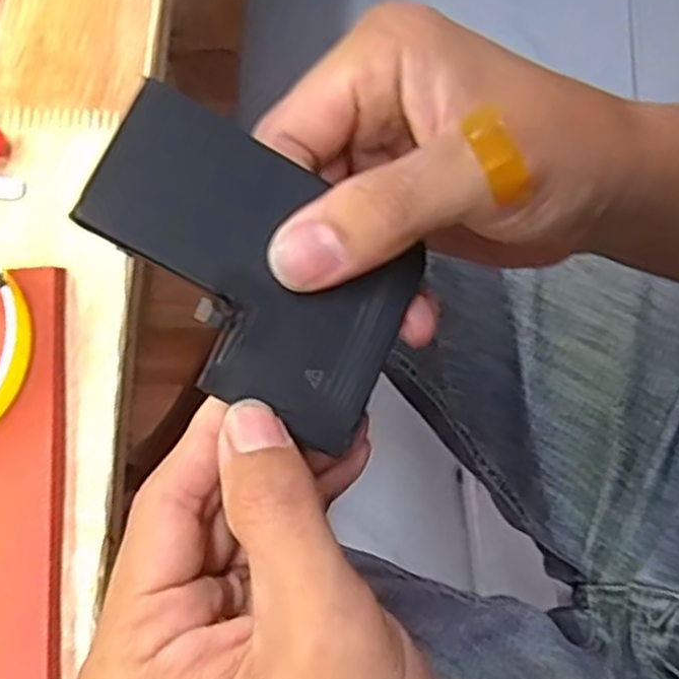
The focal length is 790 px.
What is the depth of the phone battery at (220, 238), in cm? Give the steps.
Edge pixels: (86, 184), (389, 354)
Physical size ≈ 9.1 cm
Size in the image = √((389 - 86)² + (354 - 184)²) = 347 px
Distance = focal length × physical size / size in the image = 790 × 9.1 / 347 = 20.7 cm
